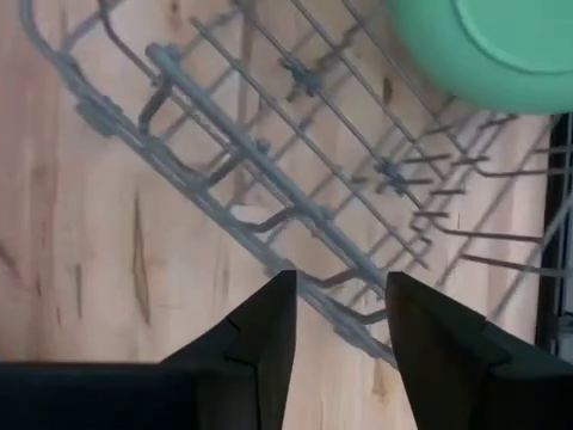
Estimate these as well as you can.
Counting only the direction the gripper points, the light green plate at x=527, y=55 is ahead of the jaw tips by 18.8 cm.
In this image, the light green plate sits on the gripper's right.
To face the light green plate head-on, the arm should shift in its camera frame up.
